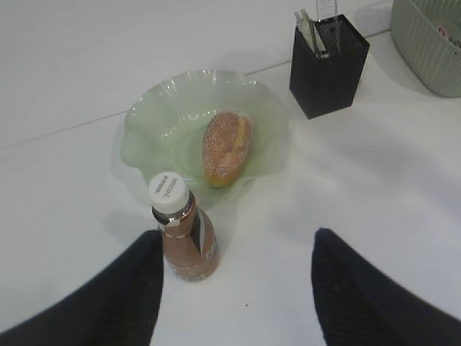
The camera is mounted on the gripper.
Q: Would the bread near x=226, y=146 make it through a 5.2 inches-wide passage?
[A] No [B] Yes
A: B
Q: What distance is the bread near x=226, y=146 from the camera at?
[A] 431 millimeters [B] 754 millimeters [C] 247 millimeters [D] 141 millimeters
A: A
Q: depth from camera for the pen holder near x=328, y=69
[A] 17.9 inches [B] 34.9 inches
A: A
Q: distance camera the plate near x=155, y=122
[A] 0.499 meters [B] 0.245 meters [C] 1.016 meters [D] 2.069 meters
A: A
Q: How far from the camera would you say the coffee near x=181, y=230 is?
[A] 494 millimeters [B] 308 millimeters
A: B
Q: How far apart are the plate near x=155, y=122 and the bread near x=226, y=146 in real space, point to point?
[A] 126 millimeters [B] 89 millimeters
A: A
